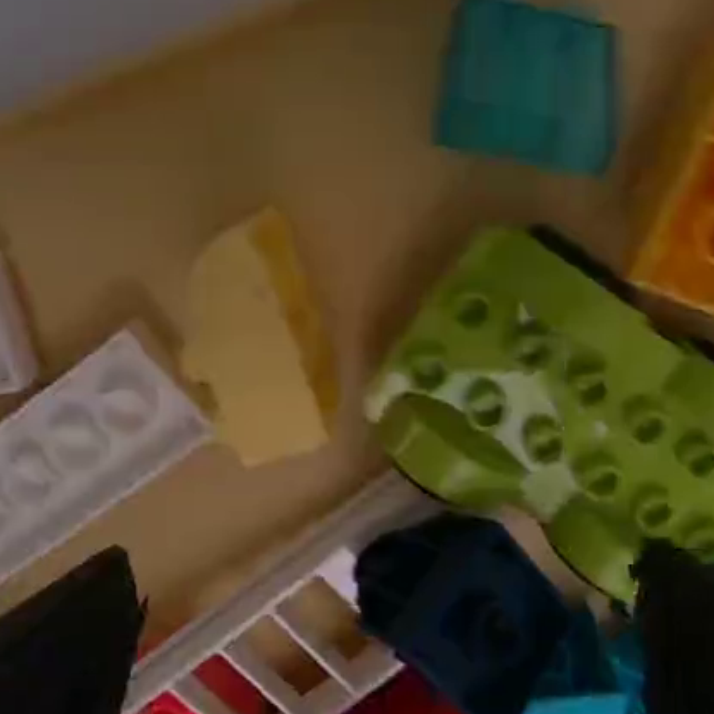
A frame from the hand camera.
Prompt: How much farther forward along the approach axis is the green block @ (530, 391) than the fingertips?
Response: 52 mm

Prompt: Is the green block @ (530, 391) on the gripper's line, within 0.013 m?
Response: nope

